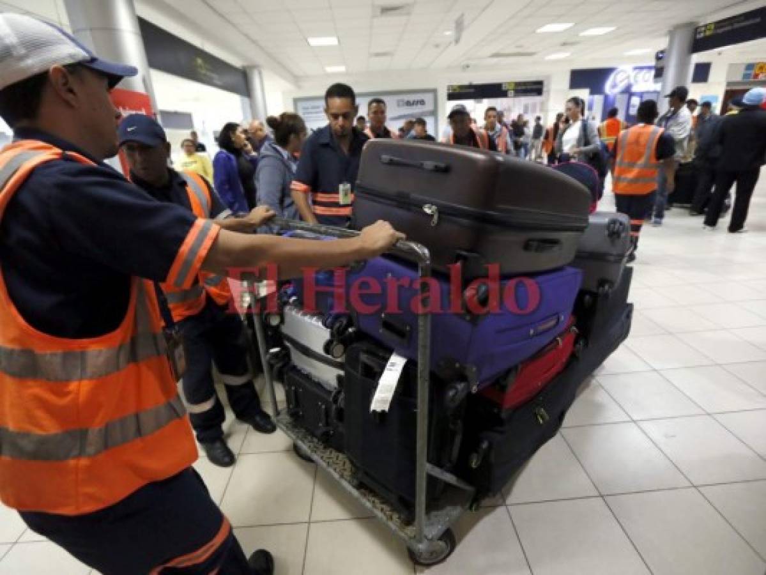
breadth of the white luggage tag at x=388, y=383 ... 0.05 meters
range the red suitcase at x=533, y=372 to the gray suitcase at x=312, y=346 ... 0.82 meters
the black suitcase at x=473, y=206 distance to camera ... 1.37 meters
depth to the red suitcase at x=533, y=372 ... 1.74 meters
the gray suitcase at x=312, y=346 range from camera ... 1.88 meters
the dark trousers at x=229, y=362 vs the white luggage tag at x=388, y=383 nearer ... the white luggage tag
